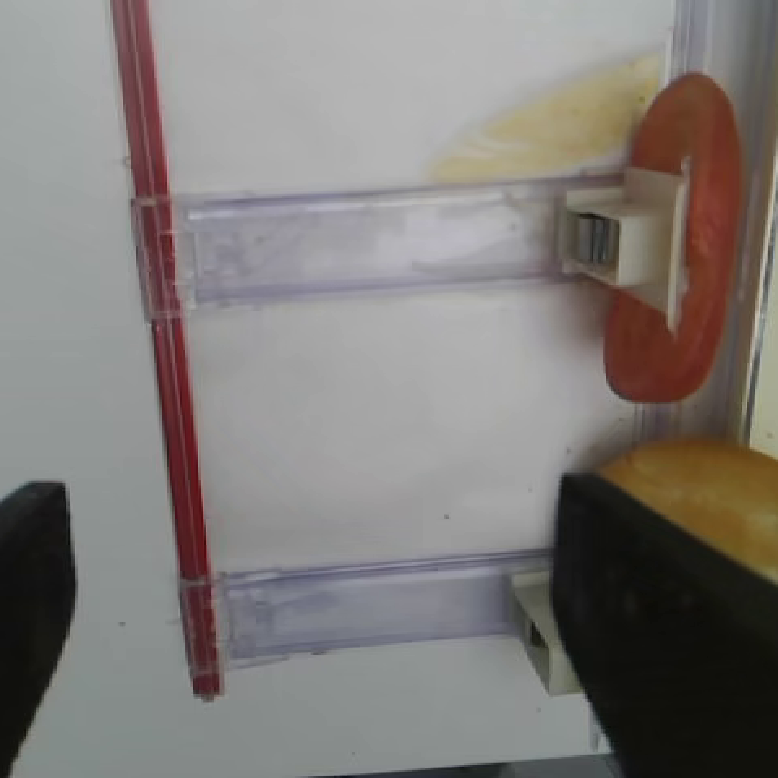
what's the forward distance to the tomato slice from the fingertips along the tool axis
Give it in inches. Leave out the unit.
=> 4.1
Should the hand be moved left or right to match up with the tomato slice?
=> right
